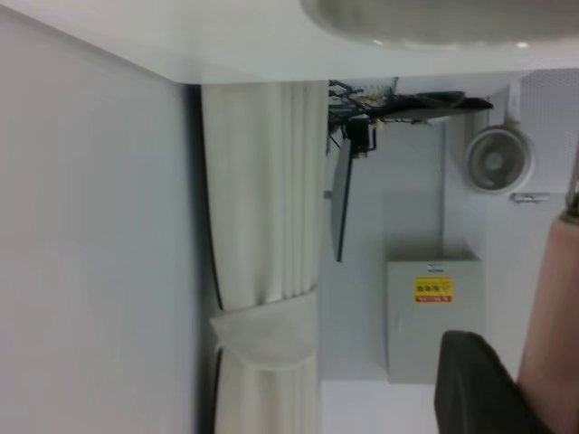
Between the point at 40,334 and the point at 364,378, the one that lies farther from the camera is the point at 364,378.
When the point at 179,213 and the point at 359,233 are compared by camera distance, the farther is the point at 359,233.
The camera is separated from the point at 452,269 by 337.3 centimetres.
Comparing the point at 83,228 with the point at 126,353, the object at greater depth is the point at 126,353.
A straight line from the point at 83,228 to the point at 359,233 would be 303.9 centimetres long.
